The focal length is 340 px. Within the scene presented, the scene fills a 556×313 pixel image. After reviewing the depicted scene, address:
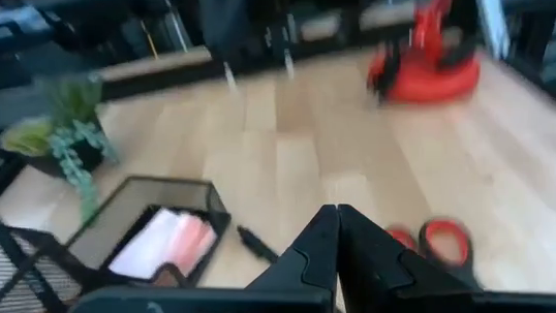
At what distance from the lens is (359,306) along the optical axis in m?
0.073

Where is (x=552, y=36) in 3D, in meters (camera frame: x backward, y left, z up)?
(-0.556, -0.479, 0.209)

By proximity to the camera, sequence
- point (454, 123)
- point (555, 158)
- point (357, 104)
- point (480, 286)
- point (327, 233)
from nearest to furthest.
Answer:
point (327, 233), point (480, 286), point (555, 158), point (454, 123), point (357, 104)

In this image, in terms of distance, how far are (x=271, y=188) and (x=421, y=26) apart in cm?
29.4

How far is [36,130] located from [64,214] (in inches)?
4.35

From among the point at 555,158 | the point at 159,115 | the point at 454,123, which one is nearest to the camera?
the point at 555,158

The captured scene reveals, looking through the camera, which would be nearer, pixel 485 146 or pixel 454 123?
pixel 485 146

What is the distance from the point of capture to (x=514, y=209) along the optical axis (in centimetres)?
27.9

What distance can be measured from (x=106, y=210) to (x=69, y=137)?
154 millimetres

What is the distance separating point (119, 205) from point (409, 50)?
401 mm

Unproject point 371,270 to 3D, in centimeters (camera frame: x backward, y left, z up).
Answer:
(-6.4, -1.8, -2.2)

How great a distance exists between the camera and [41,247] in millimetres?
227

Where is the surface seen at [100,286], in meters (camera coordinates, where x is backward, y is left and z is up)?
(-0.259, 0.135, -0.100)

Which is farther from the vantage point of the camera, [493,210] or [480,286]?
[493,210]

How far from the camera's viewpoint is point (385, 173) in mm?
348

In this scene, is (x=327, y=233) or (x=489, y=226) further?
(x=489, y=226)

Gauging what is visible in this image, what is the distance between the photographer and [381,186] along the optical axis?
335 mm

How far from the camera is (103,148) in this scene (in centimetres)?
45.0

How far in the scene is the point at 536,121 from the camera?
35.9 centimetres

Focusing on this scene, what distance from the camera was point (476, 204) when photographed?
0.293m

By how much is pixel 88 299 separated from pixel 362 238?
0.189 ft

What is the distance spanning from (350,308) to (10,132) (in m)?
0.498

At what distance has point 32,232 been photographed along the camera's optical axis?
23.4cm
